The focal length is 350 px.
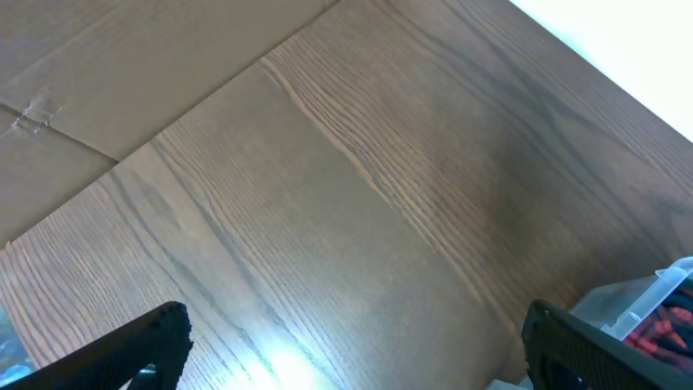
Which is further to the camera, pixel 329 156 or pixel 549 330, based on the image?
pixel 329 156

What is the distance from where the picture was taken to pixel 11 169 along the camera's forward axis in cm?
40.1

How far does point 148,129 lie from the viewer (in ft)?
1.588

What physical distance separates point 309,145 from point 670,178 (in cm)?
46.7

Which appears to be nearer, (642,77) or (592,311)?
(592,311)

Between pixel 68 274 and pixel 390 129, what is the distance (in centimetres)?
45.2

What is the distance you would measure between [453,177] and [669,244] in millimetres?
269

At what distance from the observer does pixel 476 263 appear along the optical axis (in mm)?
424

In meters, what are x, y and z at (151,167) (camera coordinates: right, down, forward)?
(-0.268, -0.039, 0.474)

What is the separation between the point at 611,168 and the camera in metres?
0.450

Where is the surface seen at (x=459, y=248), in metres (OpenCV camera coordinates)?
(0.136, 0.064, 0.430)

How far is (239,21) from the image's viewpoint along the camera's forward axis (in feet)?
1.536

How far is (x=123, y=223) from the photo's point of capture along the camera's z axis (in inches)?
17.87

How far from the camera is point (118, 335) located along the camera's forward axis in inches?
2.76

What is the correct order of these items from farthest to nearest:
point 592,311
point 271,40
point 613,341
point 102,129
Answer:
point 271,40
point 102,129
point 592,311
point 613,341

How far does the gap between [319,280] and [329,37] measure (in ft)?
1.152

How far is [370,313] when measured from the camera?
0.413 m

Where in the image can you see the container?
(650, 309)
